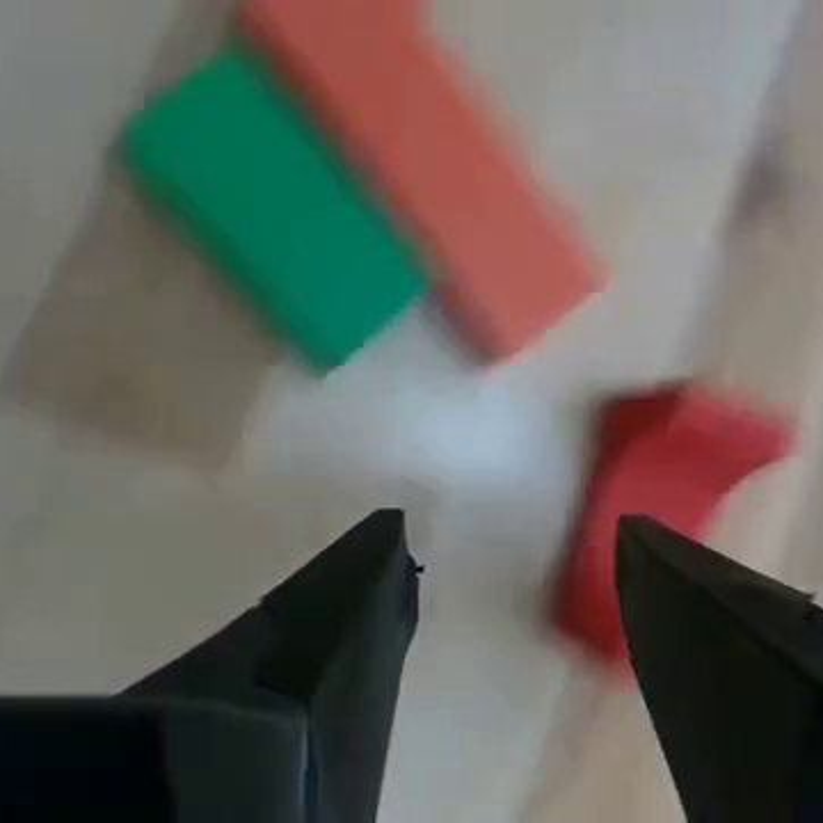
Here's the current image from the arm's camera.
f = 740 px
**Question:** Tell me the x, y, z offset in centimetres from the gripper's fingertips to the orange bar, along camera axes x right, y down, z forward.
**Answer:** (-3.0, -9.1, 4.0)

